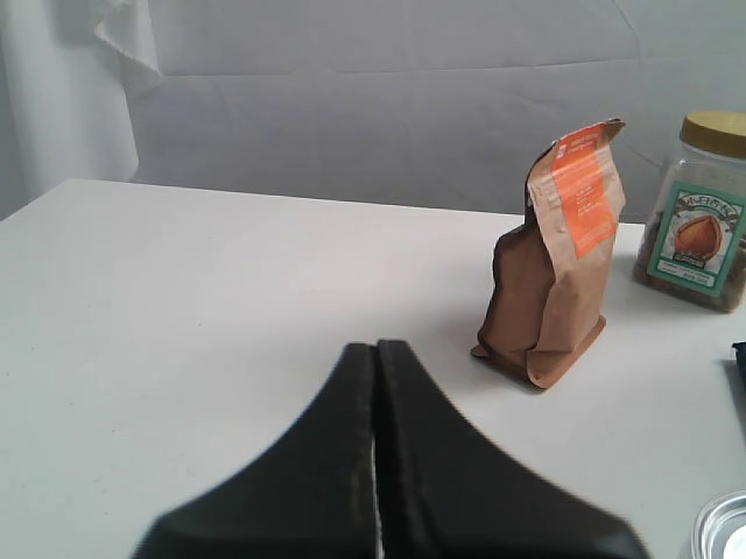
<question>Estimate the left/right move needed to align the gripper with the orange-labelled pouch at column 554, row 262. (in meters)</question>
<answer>Should be 0.113 meters right.</answer>
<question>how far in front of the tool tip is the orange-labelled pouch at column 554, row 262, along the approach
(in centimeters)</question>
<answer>23.3 centimeters more.</answer>
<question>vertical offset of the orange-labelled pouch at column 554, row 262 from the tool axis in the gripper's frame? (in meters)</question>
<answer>The gripper should go 0.059 meters down.</answer>
